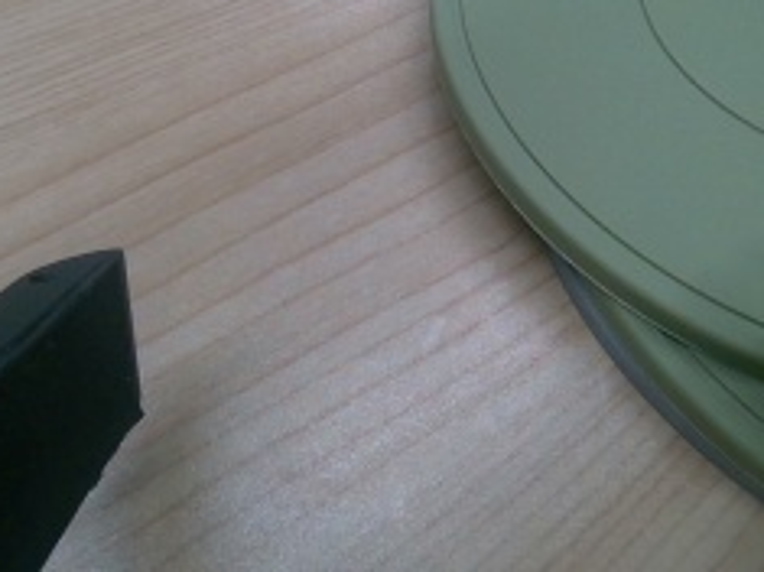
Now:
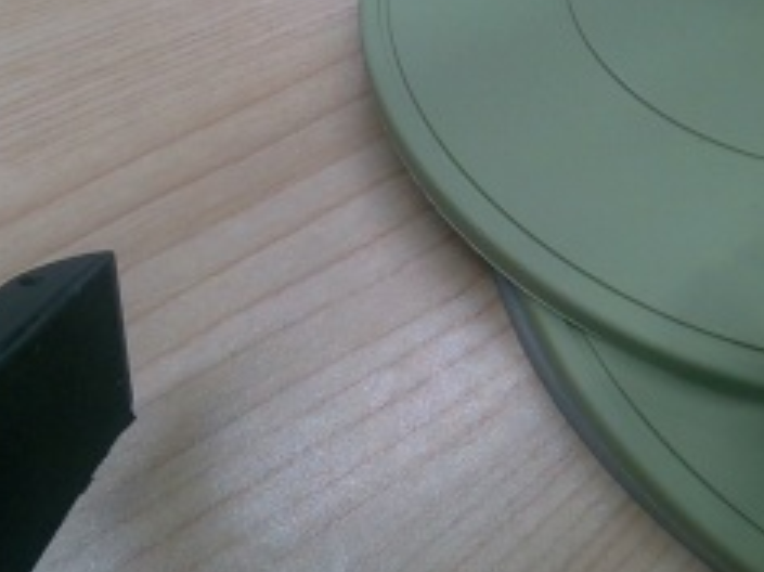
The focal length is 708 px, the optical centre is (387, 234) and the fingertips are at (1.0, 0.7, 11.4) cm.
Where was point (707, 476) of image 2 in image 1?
[760, 414]
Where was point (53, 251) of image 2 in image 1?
[105, 205]
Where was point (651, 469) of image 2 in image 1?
[705, 406]
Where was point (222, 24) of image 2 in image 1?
out of view
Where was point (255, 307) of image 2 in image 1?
[306, 256]
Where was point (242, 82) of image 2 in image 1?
[285, 46]
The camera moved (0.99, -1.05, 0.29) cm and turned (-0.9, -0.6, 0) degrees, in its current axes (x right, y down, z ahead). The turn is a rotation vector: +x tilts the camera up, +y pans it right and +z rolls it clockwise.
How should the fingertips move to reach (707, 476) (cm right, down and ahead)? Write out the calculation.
Match in image 1: (760, 414)
Lens distortion: small
Without the rotation = (760, 414) rotated by (0.9, 0.6, 0) degrees = (768, 403)
Parallax in y = 403 - 476 = -73 px
Pixels from centre = 403 - 234 = 169 px
Depth = (focal length × move down - pixels from centre × move ahead) / parallax = (708 × (-1.05) - 169 × 0.29) / (-73) = (-743.4 - 49.01) / (-73) = -792.41 / (-73) = 10.9 cm
Right of the camera = (x - centre x) × depth / focal length = (707 - 387) × 10.9 / 708 = 4.9 cm
Down from the camera = (y - centre y) × depth / focal length = (476 - 234) × 10.9 / 708 = 3.7 cm
From the fingertips = (right, down, depth) - fingertips = (4.9, 3.7, 10.9) - (1.0, 0.7, 11.4) = (3.9, 3.0, -0.5) cm
If I closed now, would that point be between the fingertips? no
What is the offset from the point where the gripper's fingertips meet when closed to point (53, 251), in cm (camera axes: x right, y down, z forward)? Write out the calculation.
Match in image 1: (105, 205)
Lens distortion: small
Without the rotation = (105, 205) rotated by (0.9, 0.6, 0) degrees = (113, 194)
Parallax in x = 113 - 53 = 60 px
Pixels from centre = 113 - 387 = -274 px
Depth = (focal length × move right - pixels from centre × move ahead) / parallax = (708 × 0.99 - (-274) × 0.29) / 60 = (700.92 - (-79.46)) / 60 = 780.38 / 60 = 13.0 cm
Right of the camera = (x - centre x) × depth / focal length = (53 - 387) × 13.0 / 708 = -6.1 cm
Down from the camera = (y - centre y) × depth / focal length = (251 - 234) × 13.0 / 708 = 0.3 cm
From the fingertips = (right, down, depth) - fingertips = (-6.1, 0.3, 13.0) - (1.0, 0.7, 11.4) = (-7.1, -0.4, 1.6) cm
If I closed now, would that point be between the fingertips? no
